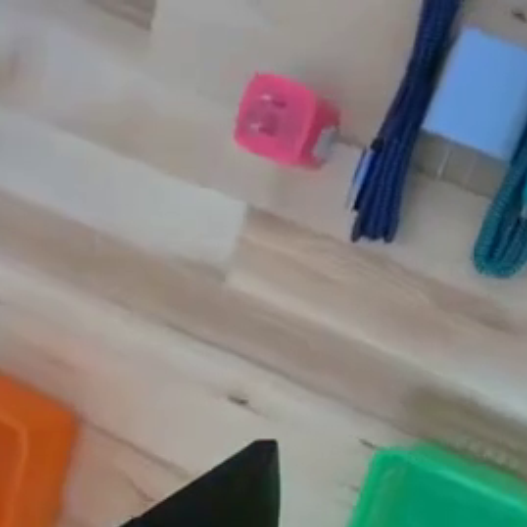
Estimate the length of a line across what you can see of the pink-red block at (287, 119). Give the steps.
True size ≈ 3.5 cm
Endpoints: (271, 159), (302, 83)
Apparent size = √((302 - 271)² + (159 - 83)²) = 82 px
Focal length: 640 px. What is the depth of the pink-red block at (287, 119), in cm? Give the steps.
Distance = focal length × true size / apparent size = 640 × 3.5 / 82 = 27.3 cm
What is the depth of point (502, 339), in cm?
30.7
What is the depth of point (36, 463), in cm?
35.8
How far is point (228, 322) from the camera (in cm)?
34.5
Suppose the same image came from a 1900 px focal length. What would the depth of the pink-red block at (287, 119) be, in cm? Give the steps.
Distance = focal length × true size / apparent size = 1900 × 3.5 / 82 = 81.1 cm
